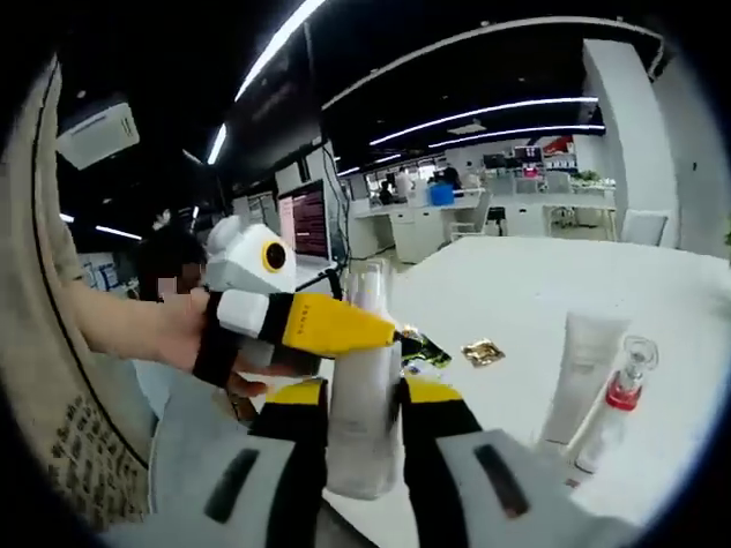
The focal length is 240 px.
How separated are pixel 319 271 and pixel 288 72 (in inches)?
21.65

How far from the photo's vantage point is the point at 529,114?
3.441m

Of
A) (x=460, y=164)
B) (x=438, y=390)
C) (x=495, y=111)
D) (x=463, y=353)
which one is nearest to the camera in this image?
(x=438, y=390)

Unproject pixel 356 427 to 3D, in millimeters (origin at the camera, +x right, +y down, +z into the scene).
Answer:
(-4, 64, 87)

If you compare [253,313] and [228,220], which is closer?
[253,313]

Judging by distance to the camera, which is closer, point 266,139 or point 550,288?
point 550,288

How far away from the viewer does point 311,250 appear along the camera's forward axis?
72.1cm

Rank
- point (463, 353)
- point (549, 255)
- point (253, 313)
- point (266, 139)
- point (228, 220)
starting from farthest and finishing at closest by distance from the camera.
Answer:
point (549, 255)
point (266, 139)
point (463, 353)
point (228, 220)
point (253, 313)

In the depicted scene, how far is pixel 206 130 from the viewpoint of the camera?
2411 mm

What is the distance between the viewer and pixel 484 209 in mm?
1993

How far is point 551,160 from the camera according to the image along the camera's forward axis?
3722 mm

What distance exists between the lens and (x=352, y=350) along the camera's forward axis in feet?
0.327

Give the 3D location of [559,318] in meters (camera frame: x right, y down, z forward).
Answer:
(0.407, 0.096, 0.382)

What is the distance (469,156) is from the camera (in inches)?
194.85

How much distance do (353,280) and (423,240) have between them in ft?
9.387

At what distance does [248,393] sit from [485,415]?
0.292 m

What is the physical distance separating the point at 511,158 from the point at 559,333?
5.023 m

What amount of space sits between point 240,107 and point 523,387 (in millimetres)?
1086

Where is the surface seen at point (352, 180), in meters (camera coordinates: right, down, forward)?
(-0.287, -2.114, 5.197)

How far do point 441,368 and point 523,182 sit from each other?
14.102 feet

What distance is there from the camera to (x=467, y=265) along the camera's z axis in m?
0.807

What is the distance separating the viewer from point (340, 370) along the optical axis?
102 mm
